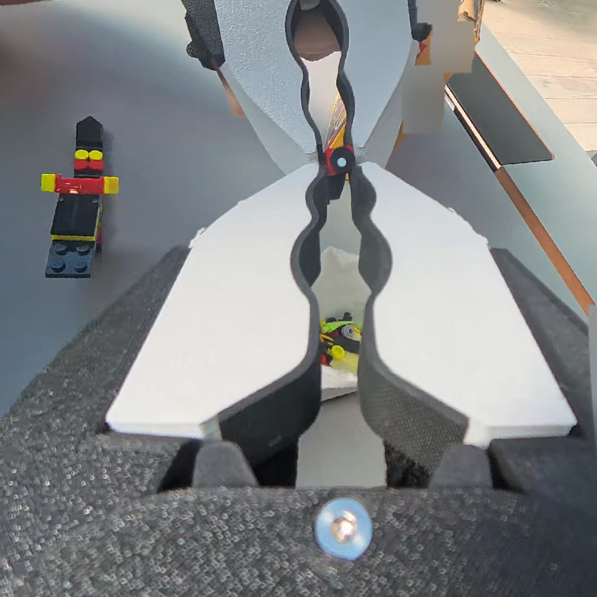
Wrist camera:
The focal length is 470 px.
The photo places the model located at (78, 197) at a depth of 21.1 cm.
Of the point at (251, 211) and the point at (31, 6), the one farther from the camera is the point at (31, 6).
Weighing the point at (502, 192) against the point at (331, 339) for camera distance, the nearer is the point at (331, 339).
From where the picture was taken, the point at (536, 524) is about 5.4 cm away.
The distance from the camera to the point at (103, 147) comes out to 32.4 cm.
